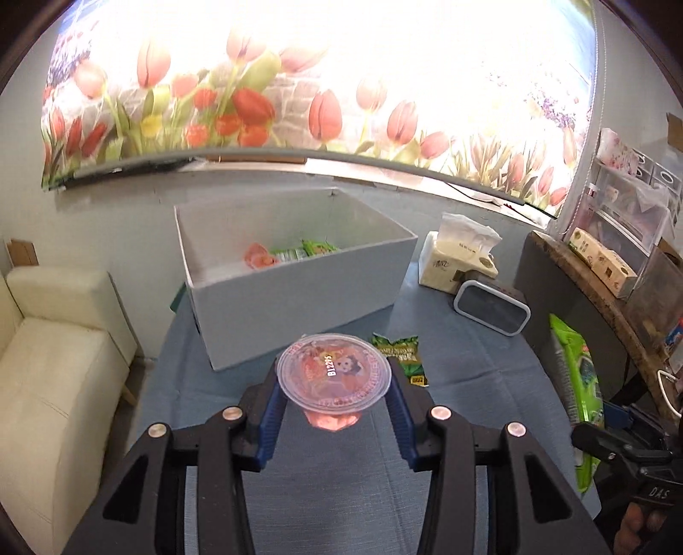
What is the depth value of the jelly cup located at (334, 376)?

0.104 metres

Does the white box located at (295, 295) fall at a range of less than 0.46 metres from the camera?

Yes

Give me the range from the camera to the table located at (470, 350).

0.354 metres

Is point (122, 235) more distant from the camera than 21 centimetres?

Yes

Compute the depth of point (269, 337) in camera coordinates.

0.283 metres

